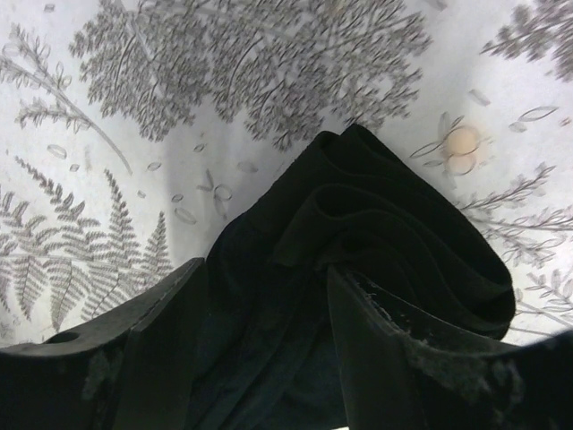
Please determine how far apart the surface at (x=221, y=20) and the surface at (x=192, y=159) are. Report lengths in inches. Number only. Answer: 2.0
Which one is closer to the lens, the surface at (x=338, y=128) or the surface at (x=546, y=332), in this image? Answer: surface at (x=338, y=128)
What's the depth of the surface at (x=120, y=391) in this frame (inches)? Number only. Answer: 2.6
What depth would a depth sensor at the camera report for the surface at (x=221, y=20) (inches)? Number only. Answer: 4.9
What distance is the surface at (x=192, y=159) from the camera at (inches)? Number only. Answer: 5.8
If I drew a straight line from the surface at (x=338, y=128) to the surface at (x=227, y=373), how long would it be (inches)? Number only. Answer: 4.1
